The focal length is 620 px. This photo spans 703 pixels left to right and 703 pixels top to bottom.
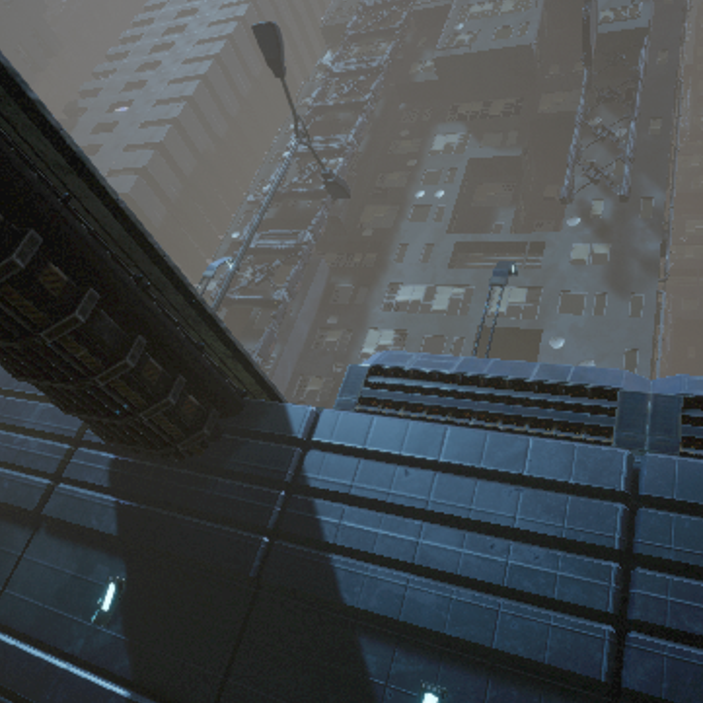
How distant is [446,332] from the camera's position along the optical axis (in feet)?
101

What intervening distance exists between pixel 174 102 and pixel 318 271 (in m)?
30.9

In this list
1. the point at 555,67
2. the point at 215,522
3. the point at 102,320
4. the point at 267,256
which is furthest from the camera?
the point at 555,67

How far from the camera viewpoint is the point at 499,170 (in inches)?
1472

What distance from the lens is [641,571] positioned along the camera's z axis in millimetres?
9477

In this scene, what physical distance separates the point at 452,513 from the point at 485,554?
88 centimetres

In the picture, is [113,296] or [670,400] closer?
[113,296]

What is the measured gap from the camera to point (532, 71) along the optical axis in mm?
37900

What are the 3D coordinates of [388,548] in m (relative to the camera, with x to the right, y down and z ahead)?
(0.61, 3.39, 10.88)

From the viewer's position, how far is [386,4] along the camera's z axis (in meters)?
46.0

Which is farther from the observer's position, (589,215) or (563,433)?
(589,215)

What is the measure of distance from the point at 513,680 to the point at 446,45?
3889cm

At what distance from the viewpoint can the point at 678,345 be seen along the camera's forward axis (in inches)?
2223

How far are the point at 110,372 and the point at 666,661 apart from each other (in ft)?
31.2

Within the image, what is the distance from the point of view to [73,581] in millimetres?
12852

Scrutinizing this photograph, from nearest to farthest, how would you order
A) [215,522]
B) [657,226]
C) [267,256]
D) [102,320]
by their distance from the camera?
1. [102,320]
2. [215,522]
3. [657,226]
4. [267,256]

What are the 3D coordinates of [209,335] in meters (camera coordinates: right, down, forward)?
(-2.83, -0.32, 12.16)

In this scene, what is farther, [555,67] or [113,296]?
[555,67]

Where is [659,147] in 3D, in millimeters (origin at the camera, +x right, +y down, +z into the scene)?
(15879, -10663, 32901)

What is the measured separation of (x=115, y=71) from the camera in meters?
62.7

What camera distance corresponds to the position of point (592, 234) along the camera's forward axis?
31.2 meters

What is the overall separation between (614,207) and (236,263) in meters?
20.4

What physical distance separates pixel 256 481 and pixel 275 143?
37.2 m
